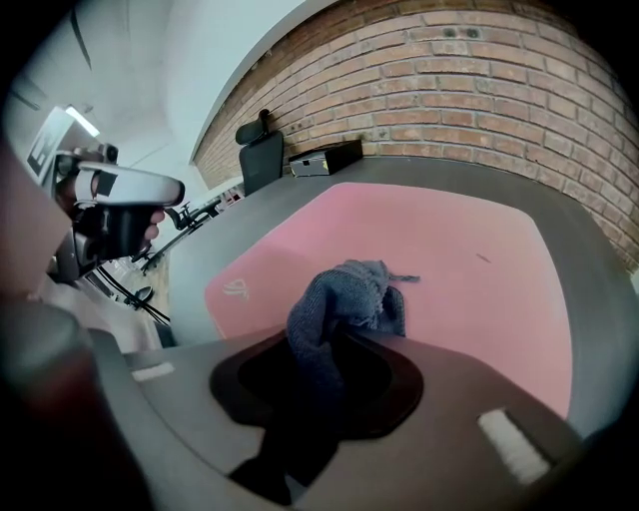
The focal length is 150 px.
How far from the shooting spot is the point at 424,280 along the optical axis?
0.13 meters

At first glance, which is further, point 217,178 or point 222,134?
point 217,178

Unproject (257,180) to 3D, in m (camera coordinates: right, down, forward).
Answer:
(-0.405, -0.461, 0.921)

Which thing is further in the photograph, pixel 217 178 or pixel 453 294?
pixel 217 178

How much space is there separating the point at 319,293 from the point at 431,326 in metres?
0.10

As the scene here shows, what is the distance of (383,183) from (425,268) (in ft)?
0.88

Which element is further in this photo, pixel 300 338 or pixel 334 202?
pixel 334 202

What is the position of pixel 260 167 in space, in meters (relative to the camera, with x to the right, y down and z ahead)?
(-0.367, -0.524, 0.863)

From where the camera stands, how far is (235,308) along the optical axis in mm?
168

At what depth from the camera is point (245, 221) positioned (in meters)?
0.38

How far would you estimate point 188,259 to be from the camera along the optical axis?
311 millimetres

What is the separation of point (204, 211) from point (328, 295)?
124.9 centimetres

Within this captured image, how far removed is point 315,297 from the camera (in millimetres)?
98

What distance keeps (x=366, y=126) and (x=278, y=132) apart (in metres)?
0.48

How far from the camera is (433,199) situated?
0.752 ft

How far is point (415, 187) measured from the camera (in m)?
0.28

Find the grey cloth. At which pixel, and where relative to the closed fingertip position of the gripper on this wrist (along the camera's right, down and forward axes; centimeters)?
(350,288), offset (3.1, -2.5, -0.3)

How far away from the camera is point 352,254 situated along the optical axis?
0.19m
